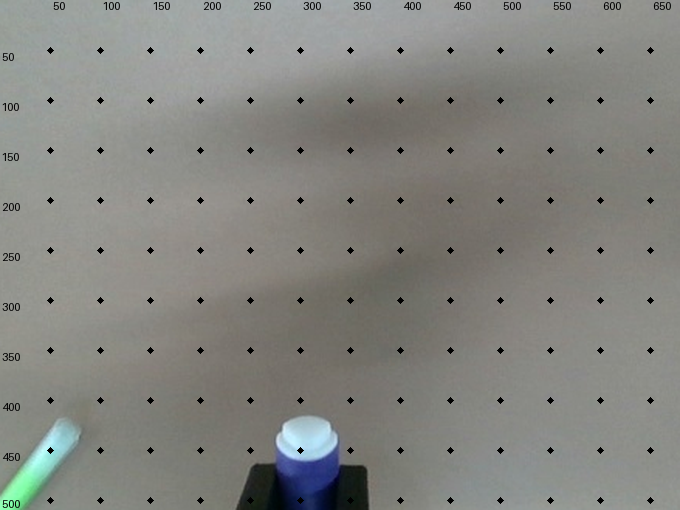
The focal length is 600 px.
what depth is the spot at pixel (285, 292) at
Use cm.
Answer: 30.4 cm
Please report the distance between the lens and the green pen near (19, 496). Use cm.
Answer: 35.1 cm
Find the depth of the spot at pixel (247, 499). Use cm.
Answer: 13.9 cm
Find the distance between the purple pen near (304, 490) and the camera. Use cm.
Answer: 14.6 cm
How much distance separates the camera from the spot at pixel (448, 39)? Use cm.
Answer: 25.4 cm
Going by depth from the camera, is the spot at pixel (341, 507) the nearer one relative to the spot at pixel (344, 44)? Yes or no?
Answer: Yes
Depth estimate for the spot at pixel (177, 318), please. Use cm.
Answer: 31.1 cm
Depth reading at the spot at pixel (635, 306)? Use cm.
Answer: 30.3 cm
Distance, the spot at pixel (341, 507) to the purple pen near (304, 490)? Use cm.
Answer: 1.4 cm
